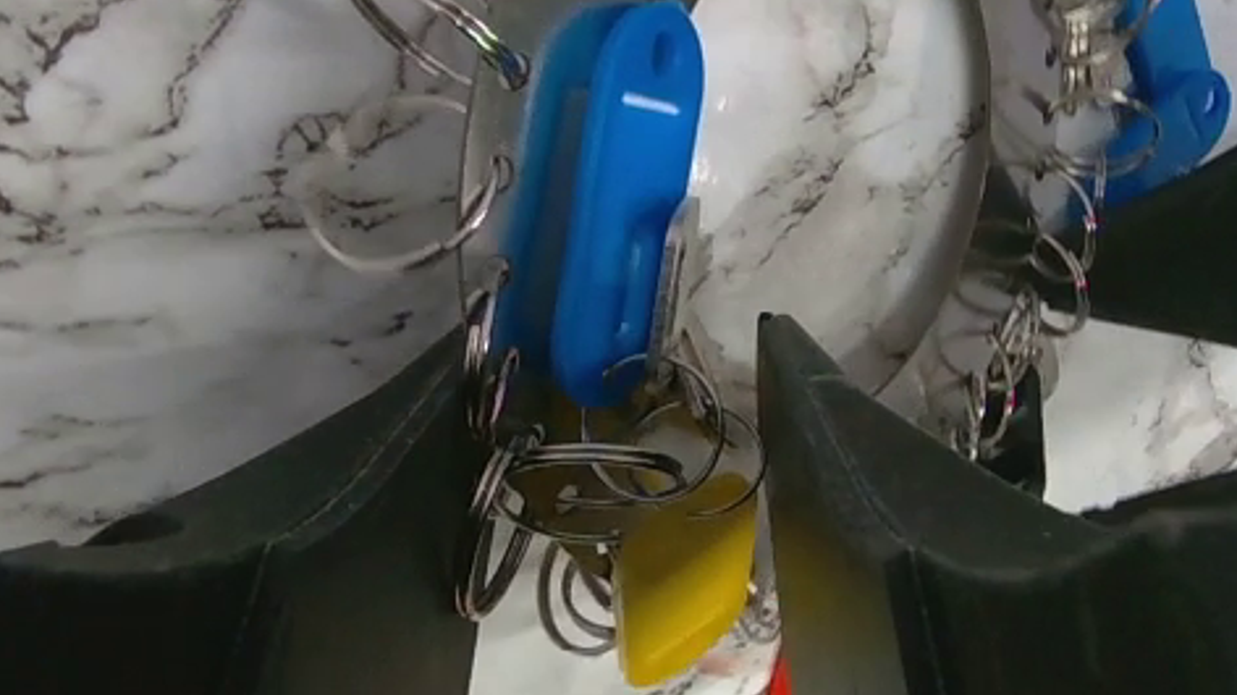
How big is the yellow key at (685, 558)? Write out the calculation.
True span: about 2.6 cm
Edge pixels: (685, 496), (685, 672)
Span in pixels = 672 - 496 = 176 px
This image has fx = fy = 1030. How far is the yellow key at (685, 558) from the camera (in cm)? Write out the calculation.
Distance from the camera = focal length * true span / span in pixels = 1030 * 2.6 / 176 = 15.2 cm
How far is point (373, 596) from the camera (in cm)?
7.9
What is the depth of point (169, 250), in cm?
12.5
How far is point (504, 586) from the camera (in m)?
0.137
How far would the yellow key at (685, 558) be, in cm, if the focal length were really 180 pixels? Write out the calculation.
Distance from the camera = focal length * true span / span in pixels = 180 * 2.6 / 176 = 2.7 cm
